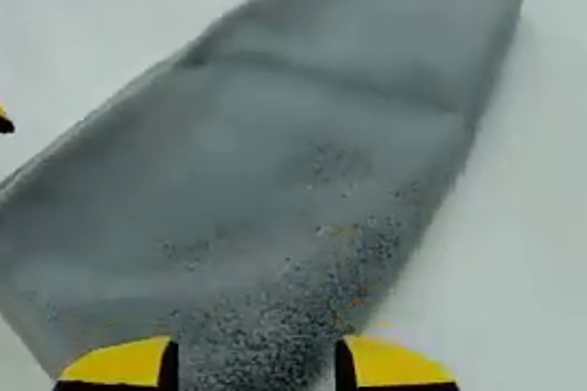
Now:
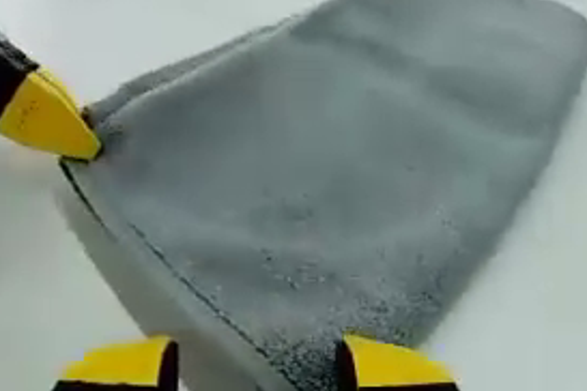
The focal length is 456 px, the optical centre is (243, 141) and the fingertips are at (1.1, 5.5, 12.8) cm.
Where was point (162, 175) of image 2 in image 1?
[51, 238]
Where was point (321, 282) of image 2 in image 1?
[227, 312]
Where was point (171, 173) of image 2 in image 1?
[60, 235]
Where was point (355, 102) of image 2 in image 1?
[248, 117]
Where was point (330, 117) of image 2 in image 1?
[218, 141]
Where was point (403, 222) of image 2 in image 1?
[313, 230]
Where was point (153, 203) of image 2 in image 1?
[45, 268]
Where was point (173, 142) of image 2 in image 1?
[64, 202]
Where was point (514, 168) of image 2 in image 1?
[442, 143]
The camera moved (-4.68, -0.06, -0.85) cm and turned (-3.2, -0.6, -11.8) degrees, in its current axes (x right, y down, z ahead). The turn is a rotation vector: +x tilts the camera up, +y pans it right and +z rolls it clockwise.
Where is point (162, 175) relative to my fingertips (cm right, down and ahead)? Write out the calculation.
Same point in image 1: (51, 238)
Lens distortion: too large to triangulate
Depth ≈ 18.7 cm
Right of the camera = (x - centre x) * depth / focal length = (162 - 243) * 18.7 / 456 = -3.3 cm
Down from the camera = (y - centre y) * depth / focal length = (175 - 141) * 18.7 / 456 = 1.4 cm
From the fingertips = (right, down, depth) - fingertips = (-3.3, 1.4, 18.7) - (1.1, 5.5, 12.8) = (-4.4, -4.1, 5.9) cm
If I closed now, would that point be between the fingertips? no
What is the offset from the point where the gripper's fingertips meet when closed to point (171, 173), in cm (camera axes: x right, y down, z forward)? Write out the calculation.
Same point in image 1: (60, 235)
Lens distortion: too large to triangulate
Depth ≈ 18.8 cm
Right of the camera = (x - centre x) * depth / focal length = (171 - 243) * 18.8 / 456 = -3.0 cm
Down from the camera = (y - centre y) * depth / focal length = (173 - 141) * 18.8 / 456 = 1.3 cm
From the fingertips = (right, down, depth) - fingertips = (-3.0, 1.3, 18.8) - (1.1, 5.5, 12.8) = (-4.1, -4.2, 6.0) cm
If I closed now, would that point be between the fingertips? no
